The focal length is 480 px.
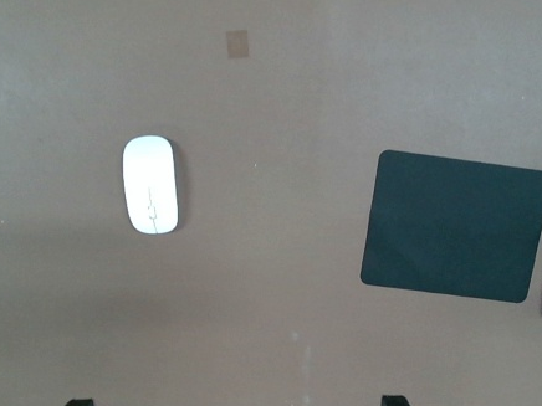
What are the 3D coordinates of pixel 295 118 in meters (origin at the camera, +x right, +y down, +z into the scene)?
(0.027, -0.096, 0.552)

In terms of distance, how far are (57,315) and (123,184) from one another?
7.30 inches

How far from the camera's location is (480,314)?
0.585m

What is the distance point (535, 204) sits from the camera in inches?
22.30

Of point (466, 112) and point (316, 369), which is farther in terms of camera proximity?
point (316, 369)

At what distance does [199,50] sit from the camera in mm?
542

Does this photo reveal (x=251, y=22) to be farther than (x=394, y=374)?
No

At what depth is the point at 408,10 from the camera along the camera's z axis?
53.6cm

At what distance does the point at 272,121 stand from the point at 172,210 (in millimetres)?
155

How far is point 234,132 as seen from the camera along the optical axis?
1.818 feet

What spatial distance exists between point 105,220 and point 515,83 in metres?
0.497

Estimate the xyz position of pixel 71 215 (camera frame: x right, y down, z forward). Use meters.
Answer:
(-0.235, 0.015, 0.567)

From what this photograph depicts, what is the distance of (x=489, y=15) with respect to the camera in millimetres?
537

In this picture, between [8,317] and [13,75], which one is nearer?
[13,75]

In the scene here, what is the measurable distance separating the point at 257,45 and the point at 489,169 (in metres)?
0.301

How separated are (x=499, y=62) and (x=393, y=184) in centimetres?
17.8

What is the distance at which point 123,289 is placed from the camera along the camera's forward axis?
57.9cm

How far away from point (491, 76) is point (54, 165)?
51.0cm

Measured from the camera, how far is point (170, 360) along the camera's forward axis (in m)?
0.591

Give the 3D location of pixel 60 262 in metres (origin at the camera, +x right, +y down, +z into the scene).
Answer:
(-0.253, 0.072, 0.574)

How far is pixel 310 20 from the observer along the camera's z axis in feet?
1.764
